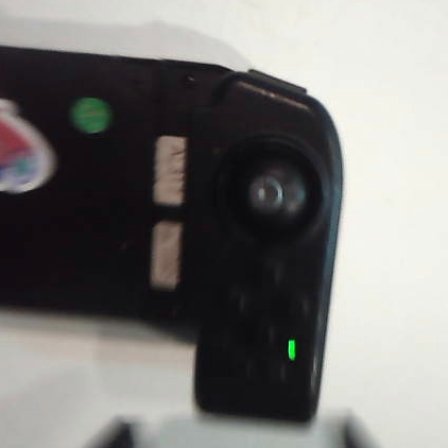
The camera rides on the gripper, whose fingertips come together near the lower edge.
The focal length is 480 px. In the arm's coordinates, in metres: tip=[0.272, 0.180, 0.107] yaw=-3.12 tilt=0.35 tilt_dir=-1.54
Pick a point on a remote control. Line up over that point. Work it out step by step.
Remote control: pixel (153, 190)
Spot straight below the gripper: (255, 354)
Error right in the picture ≈ -0.030 m
Error up in the picture ≈ 0.044 m
Picture right, in the arm's axes = (cos(yaw), sin(yaw)) = (cos(-3.12), sin(-3.12)) = (-1.000, -0.022)
Picture up, in the arm's axes = (-sin(yaw), cos(yaw)) = (0.022, -1.000)
Move = error right × picture right + error up × picture up = -0.030 × (-1.000, -0.022) + 0.044 × (0.022, -1.000) = (0.031, -0.043) m
Target = tip + move = (0.272, 0.180) + (0.031, -0.043) = (0.303, 0.137) m
Distance to move = √(0.031² + (-0.043)²) = 0.053 m
Lined up to begin with (within 0.02 m)? 0.053 ≥ 0.02, so no
